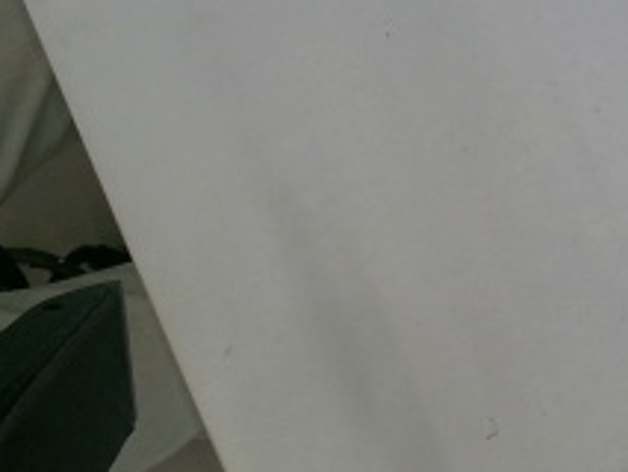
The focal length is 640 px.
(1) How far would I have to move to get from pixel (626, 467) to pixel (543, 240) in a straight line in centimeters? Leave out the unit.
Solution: 9.2
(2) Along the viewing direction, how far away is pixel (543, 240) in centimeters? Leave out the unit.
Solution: 25.1
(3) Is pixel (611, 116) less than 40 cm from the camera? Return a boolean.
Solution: true
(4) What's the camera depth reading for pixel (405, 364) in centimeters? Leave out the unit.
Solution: 24.5
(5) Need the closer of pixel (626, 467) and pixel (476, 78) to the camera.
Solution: pixel (626, 467)
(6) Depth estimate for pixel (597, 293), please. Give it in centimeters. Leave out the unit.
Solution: 24.5
